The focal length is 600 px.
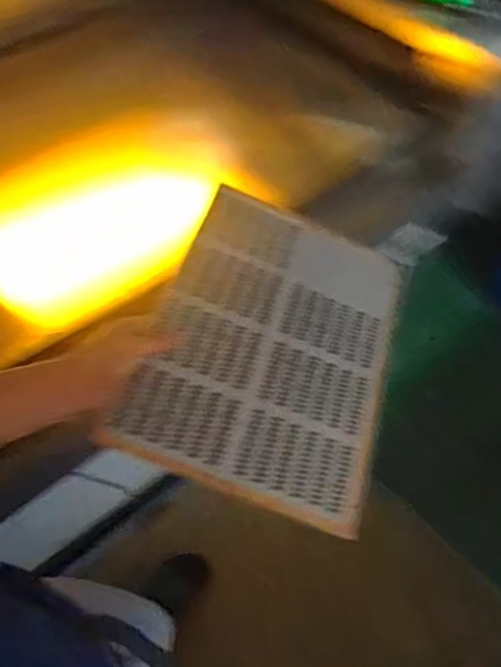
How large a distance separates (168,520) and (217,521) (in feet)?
0.372

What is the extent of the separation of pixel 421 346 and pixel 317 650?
0.943 meters

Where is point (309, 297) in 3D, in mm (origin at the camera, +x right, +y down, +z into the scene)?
(69, -42, 701)

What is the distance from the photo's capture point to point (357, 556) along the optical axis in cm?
137.9

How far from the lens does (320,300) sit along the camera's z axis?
70.4 cm

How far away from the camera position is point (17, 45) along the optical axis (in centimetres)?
105.4

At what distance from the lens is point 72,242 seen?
4.631ft

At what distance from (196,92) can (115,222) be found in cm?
41.8

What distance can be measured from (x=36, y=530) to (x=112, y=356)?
24.18 inches

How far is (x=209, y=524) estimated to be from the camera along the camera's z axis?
4.557 ft

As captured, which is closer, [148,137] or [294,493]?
[294,493]

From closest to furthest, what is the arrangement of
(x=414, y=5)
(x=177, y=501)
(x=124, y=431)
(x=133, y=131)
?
(x=124, y=431), (x=414, y=5), (x=133, y=131), (x=177, y=501)

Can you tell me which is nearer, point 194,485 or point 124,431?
point 124,431

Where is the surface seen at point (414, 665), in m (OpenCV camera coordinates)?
(0.344, 0.696, 1.278)

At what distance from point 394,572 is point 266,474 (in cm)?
91.0

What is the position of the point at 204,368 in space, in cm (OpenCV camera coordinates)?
(-4.8, 3.6, 62.2)

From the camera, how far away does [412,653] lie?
50.77 inches

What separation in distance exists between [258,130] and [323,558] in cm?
95.7

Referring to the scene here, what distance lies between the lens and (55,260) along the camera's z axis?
4.653 feet

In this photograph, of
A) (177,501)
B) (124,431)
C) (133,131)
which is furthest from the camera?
(177,501)

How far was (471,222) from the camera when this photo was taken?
64.52 inches

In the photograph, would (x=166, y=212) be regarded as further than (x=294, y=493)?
Yes

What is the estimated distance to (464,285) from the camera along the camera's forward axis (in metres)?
1.747
